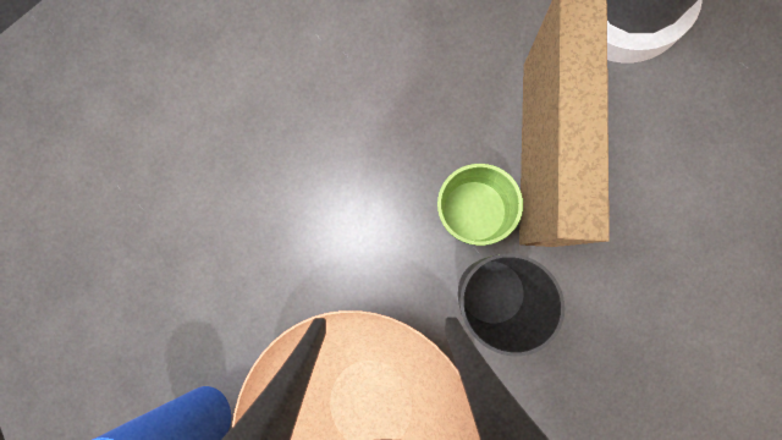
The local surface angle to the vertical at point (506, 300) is 90 deg.
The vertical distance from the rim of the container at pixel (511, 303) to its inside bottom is 69 millimeters.
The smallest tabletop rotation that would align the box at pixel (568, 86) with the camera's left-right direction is 86 deg.
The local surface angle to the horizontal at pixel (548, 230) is 90 deg.
